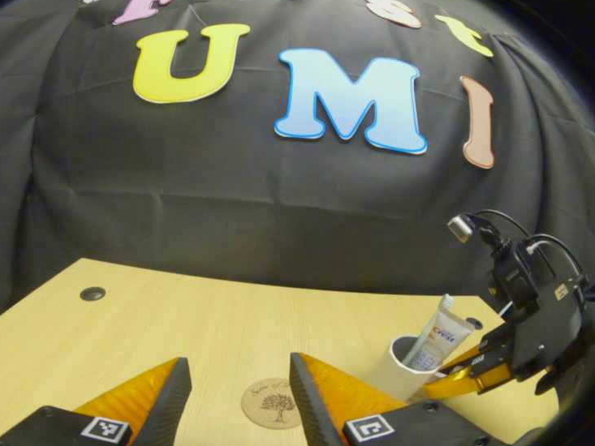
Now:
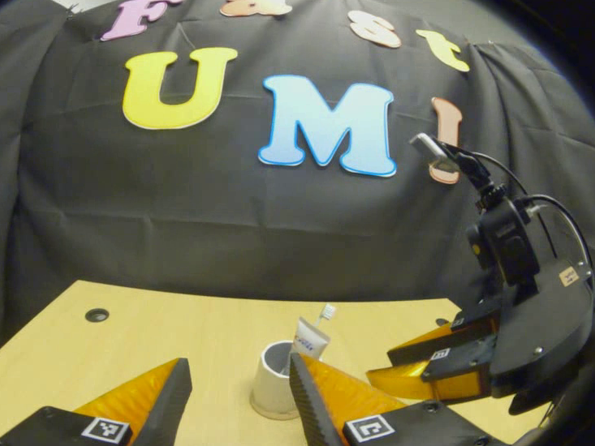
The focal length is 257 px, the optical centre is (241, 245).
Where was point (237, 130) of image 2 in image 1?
[252, 104]
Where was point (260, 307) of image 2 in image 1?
[271, 293]
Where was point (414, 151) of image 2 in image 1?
[445, 129]
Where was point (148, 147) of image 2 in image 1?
[159, 121]
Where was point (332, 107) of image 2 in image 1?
[354, 79]
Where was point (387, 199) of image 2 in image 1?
[417, 179]
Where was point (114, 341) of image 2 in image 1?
[104, 321]
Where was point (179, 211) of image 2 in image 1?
[190, 187]
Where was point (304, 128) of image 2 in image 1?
[324, 100]
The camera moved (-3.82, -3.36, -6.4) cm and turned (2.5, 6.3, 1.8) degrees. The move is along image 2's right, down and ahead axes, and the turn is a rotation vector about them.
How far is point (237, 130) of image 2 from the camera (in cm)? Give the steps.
Match in image 1: (252, 104)
Lens distortion: too large to triangulate
Estimated depth ≈ 66.9 cm
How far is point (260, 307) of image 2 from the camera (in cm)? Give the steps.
Match in image 1: (271, 293)
Lens distortion: too large to triangulate
Estimated depth ≈ 66.0 cm
